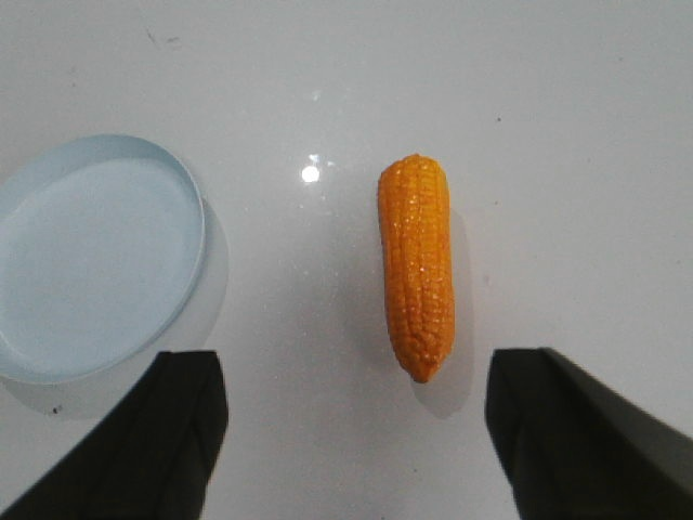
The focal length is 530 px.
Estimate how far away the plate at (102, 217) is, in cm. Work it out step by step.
Real size ≈ 17.5 cm
Edges: (102, 135), (102, 368)
Apparent size = 368 - 135 = 233 px
Distance from the camera = focal length · real size / apparent size = 530 · 17.5 / 233 = 39.8 cm
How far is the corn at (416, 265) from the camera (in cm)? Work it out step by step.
Real size ≈ 13.1 cm
Edges: (411, 156), (422, 381)
Apparent size = √((422 - 411)² + (381 - 156)²) = 225 px
Distance from the camera = focal length · real size / apparent size = 530 · 13.1 / 225 = 30.9 cm
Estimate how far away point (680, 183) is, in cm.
33.4
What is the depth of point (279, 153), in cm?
39.3
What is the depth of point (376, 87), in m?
0.401
